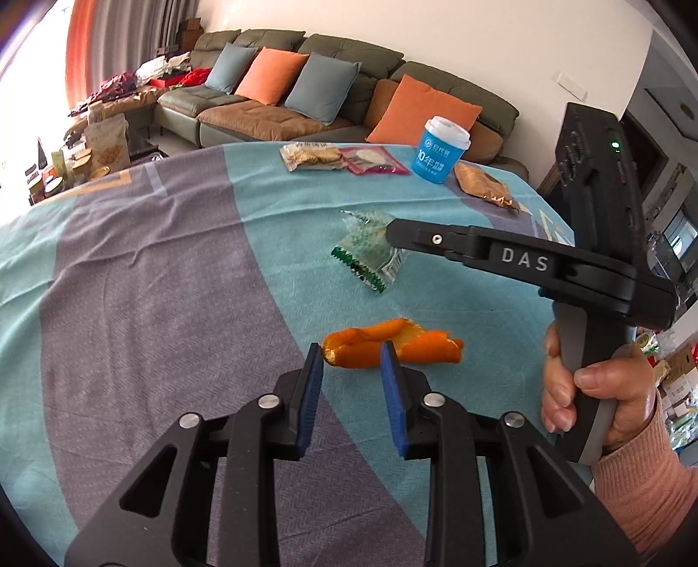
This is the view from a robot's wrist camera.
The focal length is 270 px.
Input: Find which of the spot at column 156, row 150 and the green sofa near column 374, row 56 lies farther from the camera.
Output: The green sofa near column 374, row 56
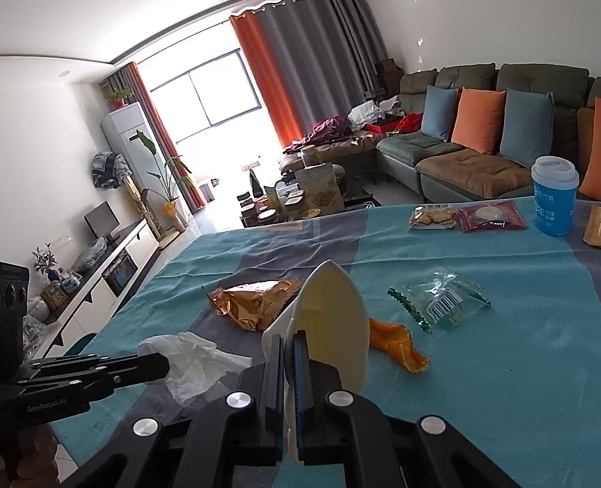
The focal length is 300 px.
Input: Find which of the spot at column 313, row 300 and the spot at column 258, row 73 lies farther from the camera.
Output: The spot at column 258, row 73
